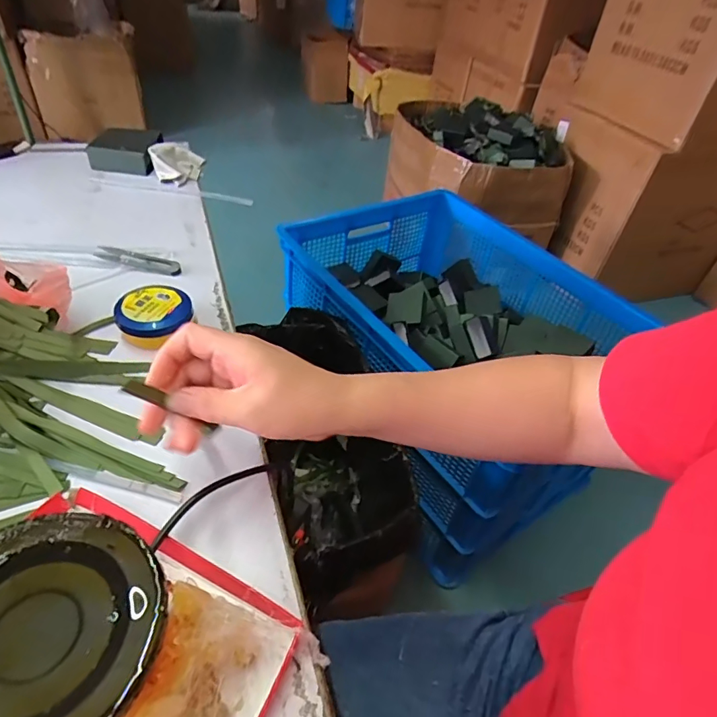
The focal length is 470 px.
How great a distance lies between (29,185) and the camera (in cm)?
67.3

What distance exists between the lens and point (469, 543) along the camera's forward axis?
92.8 centimetres

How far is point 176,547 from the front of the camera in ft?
1.06

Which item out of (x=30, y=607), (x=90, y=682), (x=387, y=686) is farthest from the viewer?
(x=387, y=686)

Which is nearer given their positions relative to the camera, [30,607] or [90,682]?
[90,682]

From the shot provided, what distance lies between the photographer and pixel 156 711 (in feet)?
0.72

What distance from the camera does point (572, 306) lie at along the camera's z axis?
113.1 centimetres

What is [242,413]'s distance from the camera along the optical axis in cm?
29.8

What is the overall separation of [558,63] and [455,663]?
260.8 cm

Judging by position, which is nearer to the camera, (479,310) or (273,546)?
(273,546)

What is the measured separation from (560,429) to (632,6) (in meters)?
1.99

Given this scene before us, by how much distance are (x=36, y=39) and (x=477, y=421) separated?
2.64 meters

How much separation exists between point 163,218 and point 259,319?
2288 mm

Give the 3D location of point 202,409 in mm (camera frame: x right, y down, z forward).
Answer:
(-102, 34, 309)

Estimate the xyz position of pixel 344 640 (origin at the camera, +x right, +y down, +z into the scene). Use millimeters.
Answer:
(-13, 273, 456)

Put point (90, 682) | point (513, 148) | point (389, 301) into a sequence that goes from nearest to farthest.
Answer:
point (90, 682) < point (389, 301) < point (513, 148)

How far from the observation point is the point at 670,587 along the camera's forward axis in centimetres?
21.0

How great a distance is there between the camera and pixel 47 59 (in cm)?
208.8

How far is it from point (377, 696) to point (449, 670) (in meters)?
0.07

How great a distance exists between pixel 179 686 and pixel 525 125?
6.389ft

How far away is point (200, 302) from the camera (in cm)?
53.9

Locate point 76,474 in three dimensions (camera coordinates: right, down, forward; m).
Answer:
(-0.218, 0.090, 0.365)

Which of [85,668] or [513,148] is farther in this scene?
[513,148]
